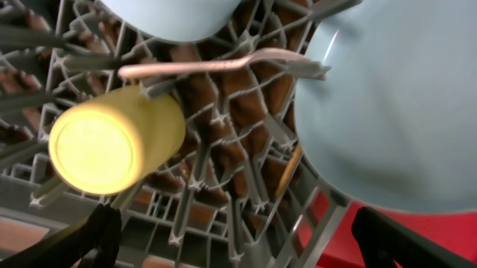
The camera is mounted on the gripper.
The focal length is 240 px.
How wide is the cup, for grasping purposes, in cm? Leave out the unit.
Answer:
5
How far does the cup lie from the point of view of this shot, in cm? Leave out the unit.
Answer:
14
What is the real-world size of the cup at its longest, in cm? Leave out the unit.
Answer:
10
